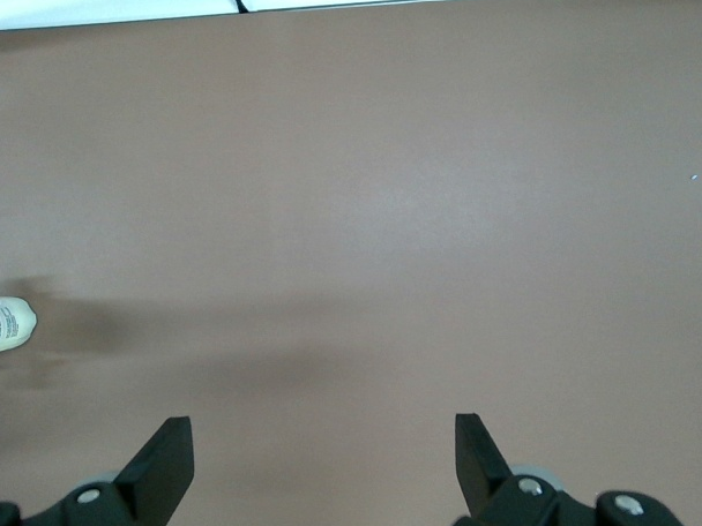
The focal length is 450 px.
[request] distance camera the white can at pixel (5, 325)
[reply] Around 54.2 centimeters.
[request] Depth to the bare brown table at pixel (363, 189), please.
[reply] Around 61.0 centimeters.
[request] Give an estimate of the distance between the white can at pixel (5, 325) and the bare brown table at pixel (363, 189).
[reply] Around 47.7 centimeters.
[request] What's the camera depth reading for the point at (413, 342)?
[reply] Around 61.7 centimeters.
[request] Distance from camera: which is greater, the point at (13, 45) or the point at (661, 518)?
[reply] The point at (13, 45).
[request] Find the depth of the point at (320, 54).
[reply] Around 60.5 centimeters.
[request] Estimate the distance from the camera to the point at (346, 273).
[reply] Around 61.6 centimeters.
